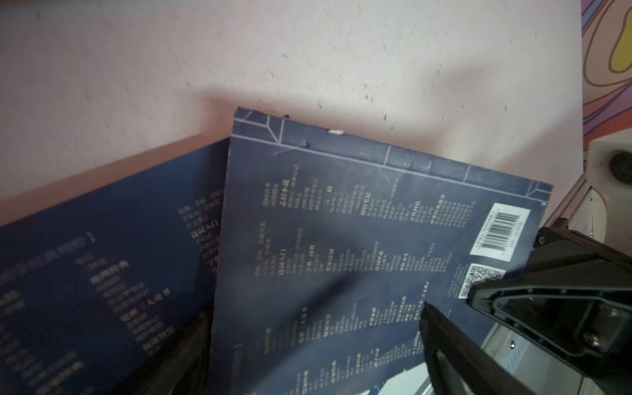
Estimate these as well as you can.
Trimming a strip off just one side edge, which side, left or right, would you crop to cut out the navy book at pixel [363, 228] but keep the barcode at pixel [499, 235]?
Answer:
left
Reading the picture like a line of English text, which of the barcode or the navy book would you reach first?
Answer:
the navy book
